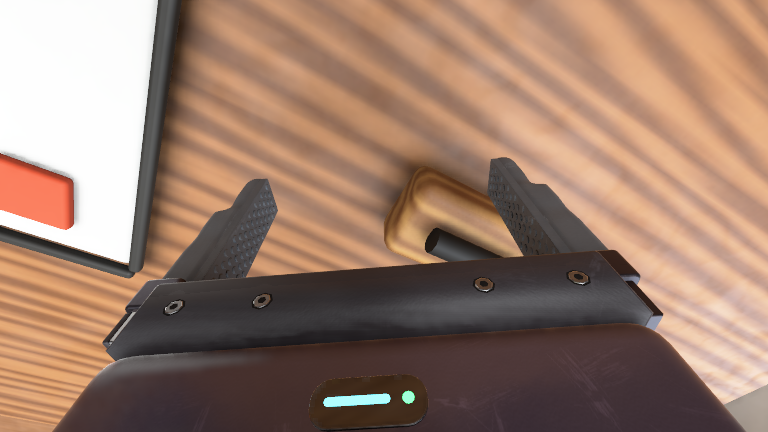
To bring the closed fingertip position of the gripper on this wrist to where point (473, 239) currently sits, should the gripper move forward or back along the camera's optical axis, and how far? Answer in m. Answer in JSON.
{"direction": "forward", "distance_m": 0.031}

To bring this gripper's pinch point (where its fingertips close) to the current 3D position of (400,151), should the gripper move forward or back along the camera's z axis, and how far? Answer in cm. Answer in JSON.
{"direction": "forward", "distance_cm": 3.6}

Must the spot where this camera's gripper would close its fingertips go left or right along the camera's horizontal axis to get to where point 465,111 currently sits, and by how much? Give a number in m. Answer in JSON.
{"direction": "right", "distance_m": 0.050}

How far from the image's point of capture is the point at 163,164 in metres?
0.201

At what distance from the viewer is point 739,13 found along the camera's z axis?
6.34 inches

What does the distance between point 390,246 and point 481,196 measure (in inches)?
2.61

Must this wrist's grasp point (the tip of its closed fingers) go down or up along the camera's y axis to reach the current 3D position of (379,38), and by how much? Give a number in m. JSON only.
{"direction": "up", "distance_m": 0.077}

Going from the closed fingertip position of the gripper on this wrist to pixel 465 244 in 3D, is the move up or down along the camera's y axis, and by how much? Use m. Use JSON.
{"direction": "down", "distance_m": 0.032}

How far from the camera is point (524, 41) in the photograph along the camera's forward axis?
0.166 m

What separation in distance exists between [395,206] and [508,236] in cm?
7.2

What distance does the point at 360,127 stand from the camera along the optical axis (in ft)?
0.624

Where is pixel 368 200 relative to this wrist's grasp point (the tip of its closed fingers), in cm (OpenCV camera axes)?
(-0.8, 0.5, 5.5)

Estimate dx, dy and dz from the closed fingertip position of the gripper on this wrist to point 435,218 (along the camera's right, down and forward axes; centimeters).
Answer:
(3.2, 1.7, 2.2)

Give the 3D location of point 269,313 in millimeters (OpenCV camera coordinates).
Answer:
(-25, 21, 69)

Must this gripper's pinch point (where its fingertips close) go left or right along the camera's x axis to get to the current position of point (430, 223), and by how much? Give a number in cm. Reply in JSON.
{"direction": "right", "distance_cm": 3.0}

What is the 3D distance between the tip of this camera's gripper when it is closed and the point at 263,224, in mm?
60

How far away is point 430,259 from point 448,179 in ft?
0.170

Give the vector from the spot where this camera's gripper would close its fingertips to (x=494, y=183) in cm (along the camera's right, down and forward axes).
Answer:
(5.6, 0.0, -1.0)

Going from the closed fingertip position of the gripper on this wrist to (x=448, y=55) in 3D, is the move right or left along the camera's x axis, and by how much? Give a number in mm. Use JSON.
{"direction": "right", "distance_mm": 37}

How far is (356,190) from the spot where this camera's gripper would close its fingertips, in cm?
5.3
